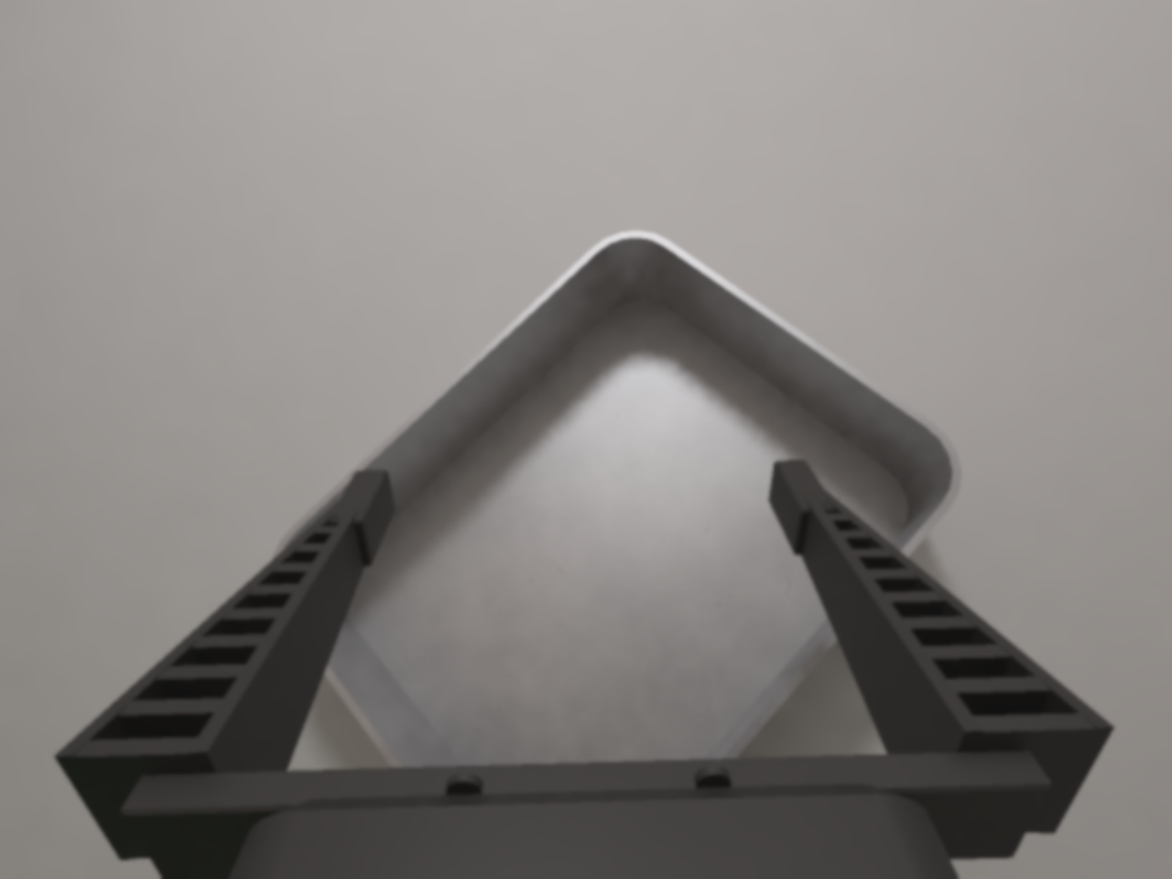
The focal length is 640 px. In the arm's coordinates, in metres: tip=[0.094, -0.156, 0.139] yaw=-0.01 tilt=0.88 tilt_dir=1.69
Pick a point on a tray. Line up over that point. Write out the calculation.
Tray: at (618, 524)
Spot straight below the gripper: (613, 545)
Error right in the image ~ 0.002 m
Error up in the image ~ 0.008 m
Image right, in the arm's axes = (cos(yaw), sin(yaw)) = (cos(-0.01), sin(-0.01)) = (1.000, -0.010)
Image up, in the arm's axes = (-sin(yaw), cos(yaw)) = (0.010, 1.000)
Move = error right * image right + error up * image up = 0.002 * (1.000, -0.010) + 0.008 * (0.010, 1.000) = (0.002, 0.008) m
New position = tip + move = (0.094, -0.156) + (0.002, 0.008) = (0.096, -0.148) m
Distance to move = sqrt(0.002**2 + 0.008**2) = 0.008 m
Lined up already (within 0.02 m)? 0.008 < 0.02, so yes
